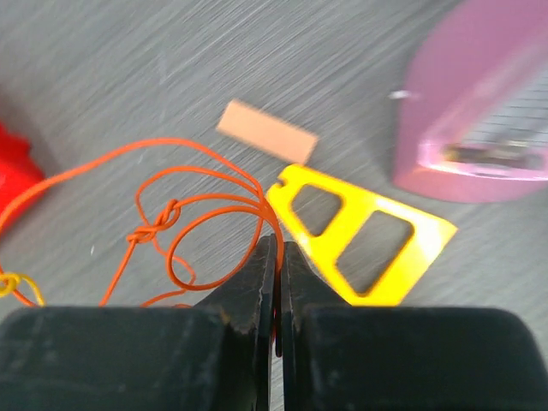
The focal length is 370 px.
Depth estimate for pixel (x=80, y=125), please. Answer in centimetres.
Maybe 32.6 centimetres.
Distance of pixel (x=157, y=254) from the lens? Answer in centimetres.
30.7 centimetres.
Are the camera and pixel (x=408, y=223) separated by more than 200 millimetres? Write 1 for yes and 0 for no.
1
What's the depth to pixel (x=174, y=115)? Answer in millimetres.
311 millimetres from the camera.
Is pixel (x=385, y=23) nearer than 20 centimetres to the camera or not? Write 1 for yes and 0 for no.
0
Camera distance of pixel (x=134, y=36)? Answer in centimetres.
32.2 centimetres or so.
